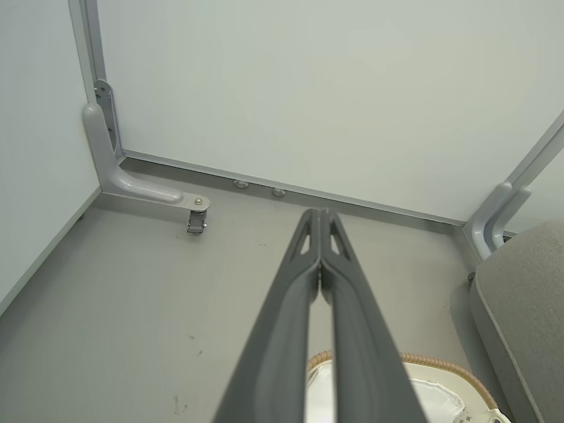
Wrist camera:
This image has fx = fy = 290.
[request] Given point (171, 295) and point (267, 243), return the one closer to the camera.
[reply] point (171, 295)
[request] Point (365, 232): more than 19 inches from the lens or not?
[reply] yes
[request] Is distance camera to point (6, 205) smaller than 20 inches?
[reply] yes
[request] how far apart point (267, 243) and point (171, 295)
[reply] 8.5 inches
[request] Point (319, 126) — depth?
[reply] 23.4 inches
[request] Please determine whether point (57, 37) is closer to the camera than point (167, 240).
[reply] yes
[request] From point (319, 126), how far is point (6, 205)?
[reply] 19.8 inches
